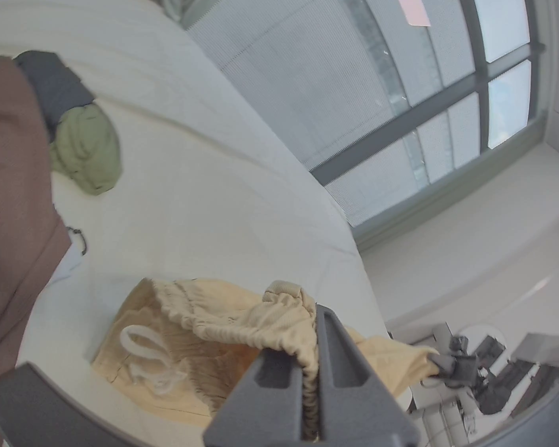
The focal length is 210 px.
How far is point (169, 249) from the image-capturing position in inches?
11.63

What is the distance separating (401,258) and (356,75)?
5.603 ft

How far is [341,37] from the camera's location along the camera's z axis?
32.48 inches

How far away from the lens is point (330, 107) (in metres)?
1.148

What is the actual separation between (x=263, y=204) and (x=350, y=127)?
104.5 cm

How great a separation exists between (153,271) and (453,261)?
7.188 feet

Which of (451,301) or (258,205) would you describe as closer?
(258,205)

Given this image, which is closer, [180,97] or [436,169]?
[180,97]

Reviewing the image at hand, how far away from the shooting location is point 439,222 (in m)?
1.697

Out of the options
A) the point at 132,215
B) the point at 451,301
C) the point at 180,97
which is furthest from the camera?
the point at 451,301

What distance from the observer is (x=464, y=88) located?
92.5cm

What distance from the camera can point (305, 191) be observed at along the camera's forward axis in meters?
1.026

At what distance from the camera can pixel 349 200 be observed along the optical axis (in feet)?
5.412

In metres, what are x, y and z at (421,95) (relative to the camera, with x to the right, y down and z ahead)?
(0.996, -0.905, 1.071)

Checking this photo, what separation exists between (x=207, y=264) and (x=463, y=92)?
6.040 ft

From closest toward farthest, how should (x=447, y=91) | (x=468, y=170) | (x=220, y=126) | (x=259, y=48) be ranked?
(x=220, y=126) < (x=259, y=48) < (x=447, y=91) < (x=468, y=170)

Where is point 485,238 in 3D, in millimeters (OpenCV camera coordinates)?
(1895, 199, 1349)

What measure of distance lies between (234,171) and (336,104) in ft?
3.191

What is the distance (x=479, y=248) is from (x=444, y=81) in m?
1.506

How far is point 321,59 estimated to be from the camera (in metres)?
0.924

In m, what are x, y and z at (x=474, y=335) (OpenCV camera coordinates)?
(1.921, 1.223, 1.399)

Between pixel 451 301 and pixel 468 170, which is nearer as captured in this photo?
pixel 468 170

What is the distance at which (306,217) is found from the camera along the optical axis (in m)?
0.844
